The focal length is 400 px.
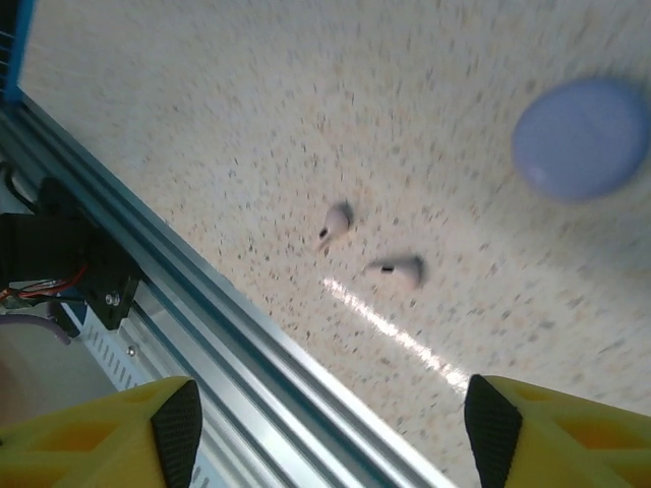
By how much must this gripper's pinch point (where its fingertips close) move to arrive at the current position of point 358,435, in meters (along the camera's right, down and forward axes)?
(0.017, 0.077, 0.143)

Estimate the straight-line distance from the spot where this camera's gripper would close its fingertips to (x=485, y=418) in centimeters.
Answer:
3.3

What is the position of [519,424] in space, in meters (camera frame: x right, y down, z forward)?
(0.033, 0.031, 0.068)

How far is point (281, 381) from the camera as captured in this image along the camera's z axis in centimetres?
27.2

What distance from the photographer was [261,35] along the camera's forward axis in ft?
0.894

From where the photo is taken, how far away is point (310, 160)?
0.251 metres

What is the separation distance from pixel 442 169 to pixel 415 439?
145 mm

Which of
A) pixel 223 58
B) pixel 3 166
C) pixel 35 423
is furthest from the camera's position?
pixel 3 166

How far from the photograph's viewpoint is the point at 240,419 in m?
0.288

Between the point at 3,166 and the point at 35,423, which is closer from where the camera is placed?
the point at 35,423

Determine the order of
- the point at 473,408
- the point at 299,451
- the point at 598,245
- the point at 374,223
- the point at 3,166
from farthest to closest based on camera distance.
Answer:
the point at 3,166 > the point at 299,451 > the point at 374,223 > the point at 598,245 > the point at 473,408

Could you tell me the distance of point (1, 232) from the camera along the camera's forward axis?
0.323 meters

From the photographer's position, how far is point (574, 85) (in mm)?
161

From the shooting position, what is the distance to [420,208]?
8.35 inches

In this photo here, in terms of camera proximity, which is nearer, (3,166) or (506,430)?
(506,430)

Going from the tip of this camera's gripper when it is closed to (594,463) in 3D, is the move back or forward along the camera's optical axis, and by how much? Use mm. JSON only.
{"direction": "back", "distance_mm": 38}

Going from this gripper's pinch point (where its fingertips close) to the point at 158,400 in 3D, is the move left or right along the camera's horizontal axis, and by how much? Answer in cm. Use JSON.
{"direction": "left", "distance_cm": 3.4}

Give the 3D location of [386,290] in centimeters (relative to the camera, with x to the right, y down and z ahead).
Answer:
(3.3, 2.4, 22.4)

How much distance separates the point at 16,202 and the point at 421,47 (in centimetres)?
51.0

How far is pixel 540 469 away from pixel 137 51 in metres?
0.414

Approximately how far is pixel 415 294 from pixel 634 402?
10.2cm

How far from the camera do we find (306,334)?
25.4cm

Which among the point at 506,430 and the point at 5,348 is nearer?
the point at 506,430

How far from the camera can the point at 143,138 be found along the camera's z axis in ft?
1.146

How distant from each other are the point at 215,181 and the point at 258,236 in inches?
2.39

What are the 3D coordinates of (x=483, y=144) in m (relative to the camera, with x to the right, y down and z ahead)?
(0.077, -0.051, 0.194)

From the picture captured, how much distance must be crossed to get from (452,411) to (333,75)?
20.2 centimetres
